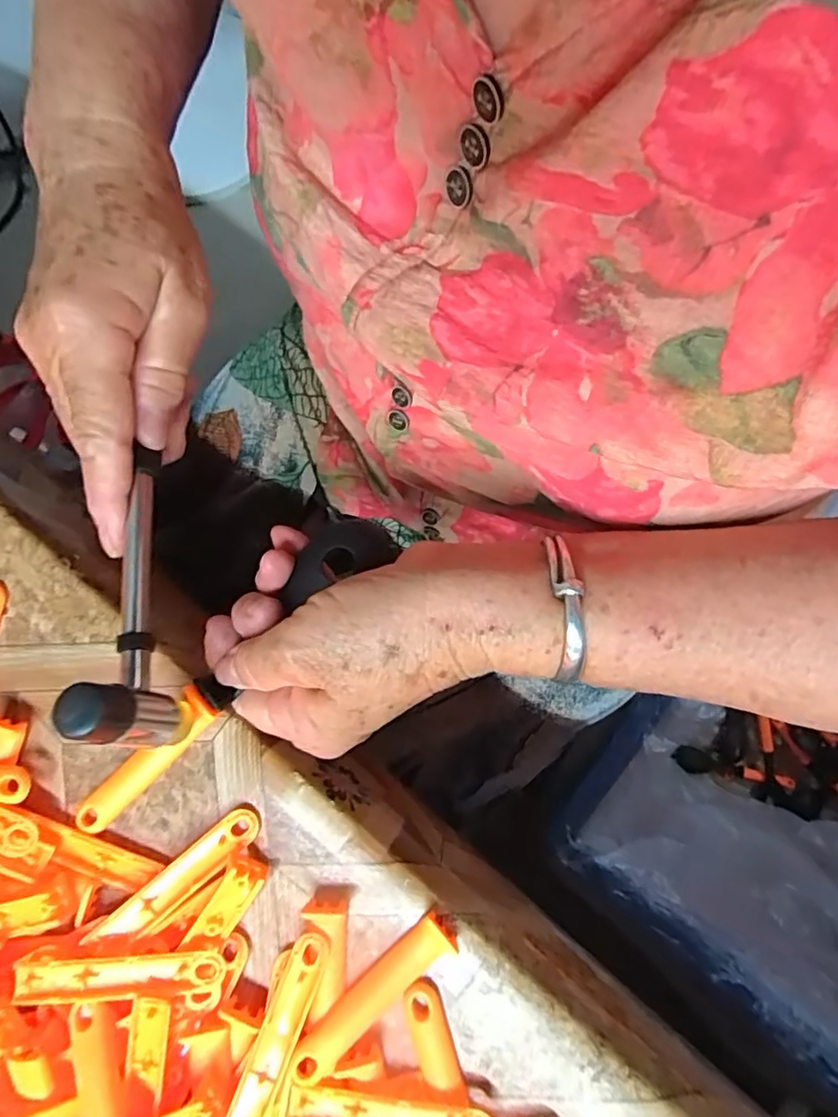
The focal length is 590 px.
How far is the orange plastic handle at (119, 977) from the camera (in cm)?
22.1
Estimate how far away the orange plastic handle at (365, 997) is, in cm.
22.2
